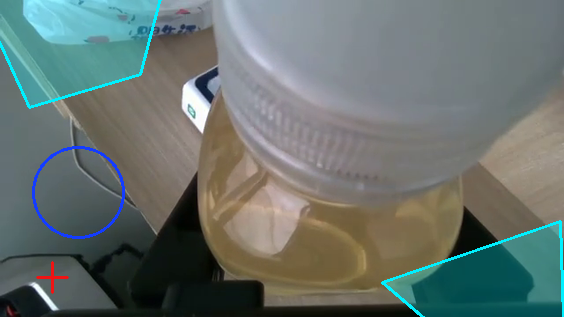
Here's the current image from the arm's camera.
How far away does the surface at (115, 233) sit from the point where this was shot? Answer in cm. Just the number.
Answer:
92
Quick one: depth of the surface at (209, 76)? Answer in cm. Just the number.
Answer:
37
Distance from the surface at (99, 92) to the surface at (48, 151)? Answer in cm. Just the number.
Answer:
82
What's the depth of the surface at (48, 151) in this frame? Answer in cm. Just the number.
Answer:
99
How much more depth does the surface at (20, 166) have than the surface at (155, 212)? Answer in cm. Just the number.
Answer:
60
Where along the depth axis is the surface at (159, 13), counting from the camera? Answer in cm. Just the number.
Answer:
38
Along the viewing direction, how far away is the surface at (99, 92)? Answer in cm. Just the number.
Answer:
39
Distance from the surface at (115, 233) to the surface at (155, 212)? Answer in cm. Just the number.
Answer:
73
